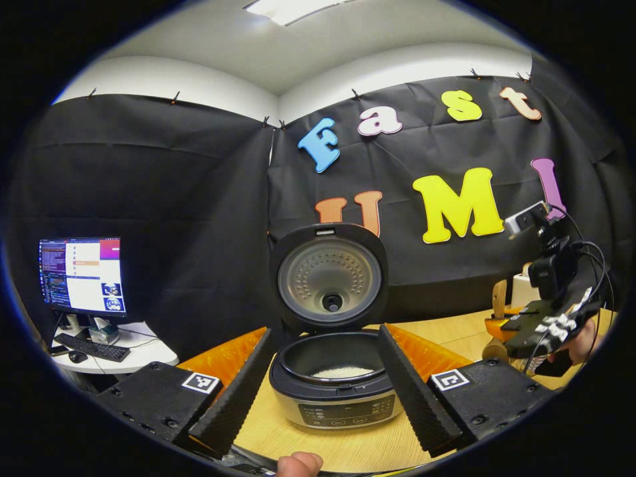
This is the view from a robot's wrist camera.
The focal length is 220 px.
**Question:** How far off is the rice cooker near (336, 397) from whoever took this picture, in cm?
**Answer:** 17.0

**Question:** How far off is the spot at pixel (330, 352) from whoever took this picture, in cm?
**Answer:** 36.8

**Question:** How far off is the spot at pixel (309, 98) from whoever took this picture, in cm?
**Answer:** 152.4

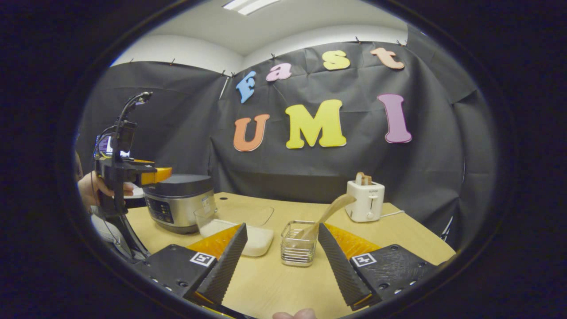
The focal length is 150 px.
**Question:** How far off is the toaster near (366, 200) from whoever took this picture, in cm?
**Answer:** 46.1

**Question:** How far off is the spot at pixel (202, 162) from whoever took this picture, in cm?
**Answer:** 122.0

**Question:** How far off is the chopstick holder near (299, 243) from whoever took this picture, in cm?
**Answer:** 25.9

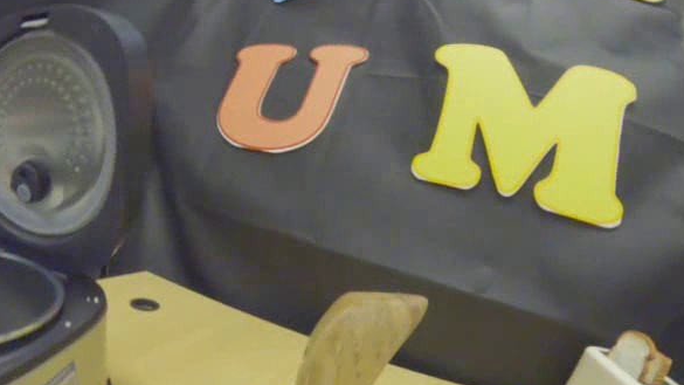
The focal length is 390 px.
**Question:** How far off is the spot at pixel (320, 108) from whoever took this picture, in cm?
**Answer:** 79.1

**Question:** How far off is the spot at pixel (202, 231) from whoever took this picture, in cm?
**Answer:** 84.0

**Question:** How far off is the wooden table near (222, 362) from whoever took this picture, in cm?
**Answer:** 47.4

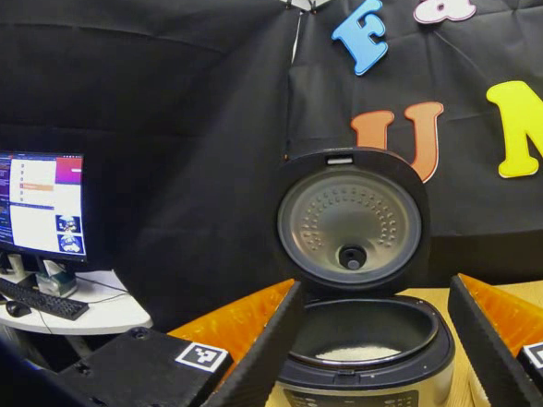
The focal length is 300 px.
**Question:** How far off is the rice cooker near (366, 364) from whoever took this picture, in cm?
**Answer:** 22.4

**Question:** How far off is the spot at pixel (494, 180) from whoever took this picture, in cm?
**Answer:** 57.6

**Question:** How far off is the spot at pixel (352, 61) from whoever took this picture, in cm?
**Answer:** 91.5

